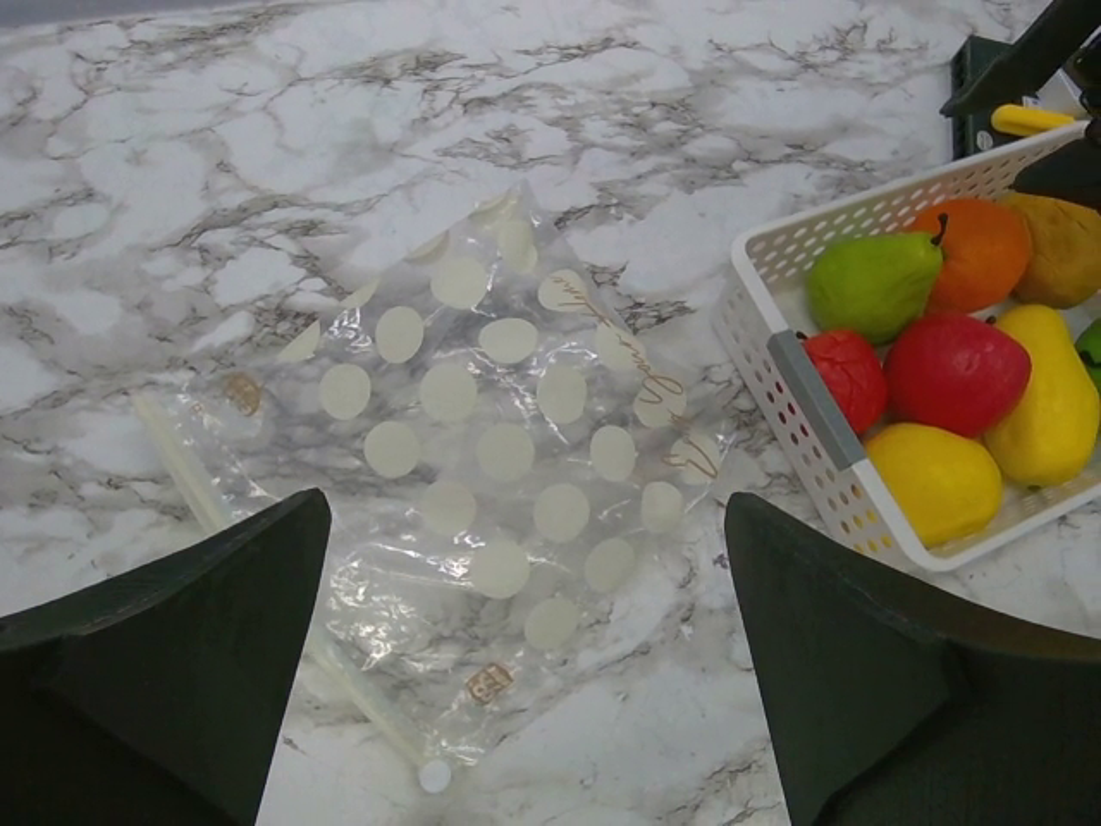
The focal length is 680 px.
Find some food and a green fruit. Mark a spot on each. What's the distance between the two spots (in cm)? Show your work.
Food: pixel (957, 374), depth ≈ 37.5 cm
Green fruit: pixel (869, 284), depth ≈ 40.3 cm
Offset across the image ≈ 6.7 cm
Depth offset = 40.3 - 37.5 = 2.8 cm
Distance = sqrt(offset across the image^2 + depth offset^2) = sqrt(6.7^2 + 2.8^2) = 7.3 cm
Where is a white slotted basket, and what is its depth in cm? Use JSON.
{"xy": [762, 308], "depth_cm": 37.0}
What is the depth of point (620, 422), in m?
0.353
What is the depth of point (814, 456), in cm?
39.0
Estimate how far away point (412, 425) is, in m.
0.343
